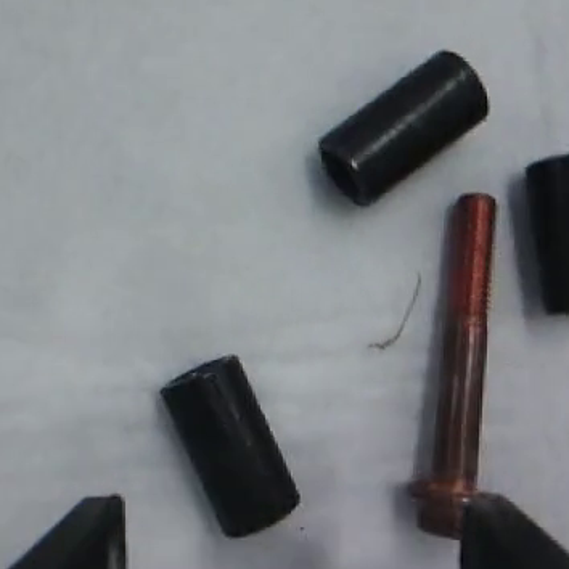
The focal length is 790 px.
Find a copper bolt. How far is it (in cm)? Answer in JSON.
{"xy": [446, 491], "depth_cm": 17.8}
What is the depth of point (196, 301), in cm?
17.8
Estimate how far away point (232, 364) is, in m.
0.170
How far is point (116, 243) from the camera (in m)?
0.174
